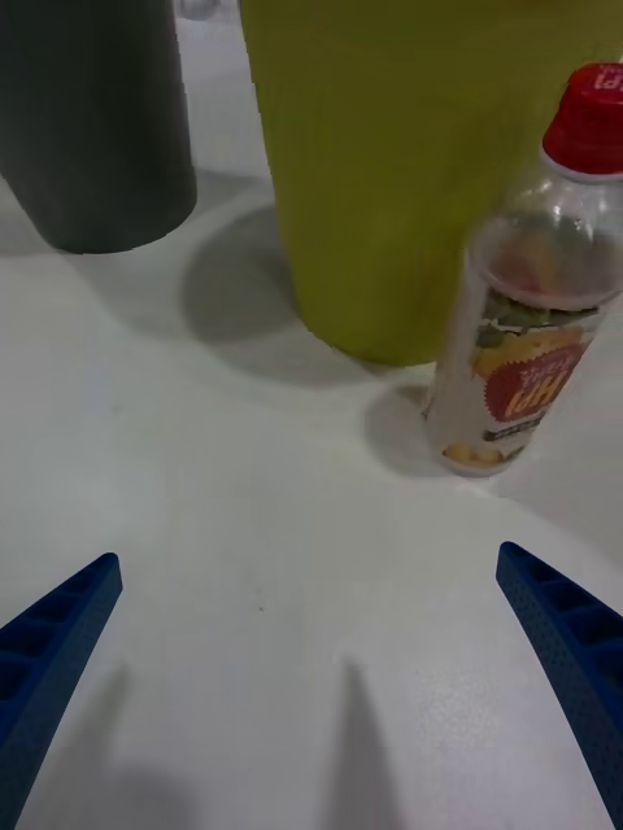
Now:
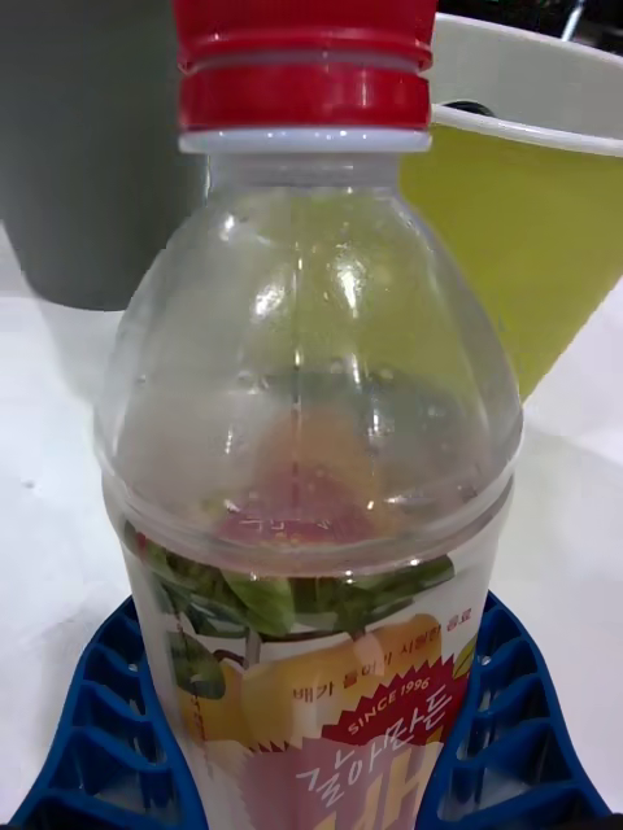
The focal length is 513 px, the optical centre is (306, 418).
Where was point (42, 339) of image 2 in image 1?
[81, 288]
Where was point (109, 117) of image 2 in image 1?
[90, 54]
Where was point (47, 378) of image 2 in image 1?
[100, 320]
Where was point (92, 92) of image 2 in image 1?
[70, 32]
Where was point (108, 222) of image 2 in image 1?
[111, 162]
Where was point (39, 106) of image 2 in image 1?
[25, 60]
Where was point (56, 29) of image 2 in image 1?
out of view
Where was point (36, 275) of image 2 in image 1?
[56, 231]
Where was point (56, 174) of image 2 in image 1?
[55, 125]
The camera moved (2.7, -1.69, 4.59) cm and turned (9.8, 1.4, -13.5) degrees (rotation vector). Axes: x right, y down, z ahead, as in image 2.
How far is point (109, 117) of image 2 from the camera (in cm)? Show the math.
In image 1: (90, 54)
Lens distortion: too large to triangulate
Depth ≈ 31.2 cm
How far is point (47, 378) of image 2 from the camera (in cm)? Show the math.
In image 1: (100, 320)
Lens distortion: small
Corrected for the turn = (100, 320) rotated by (-9.8, -1.4, 13.5) degrees = (109, 362)
Parallax in x = 109 − 47 = 62 px
Pixels from centre = 109 − 306 = -197 px
Depth = (focal length × move right − pixels from centre × move ahead) ÷ parallax = (513 × 2.7 − (-197) × 4.59) ÷ 62 = (1385.1 − (-904.23)) ÷ 62 = 2289.33 ÷ 62 = 36.9 cm
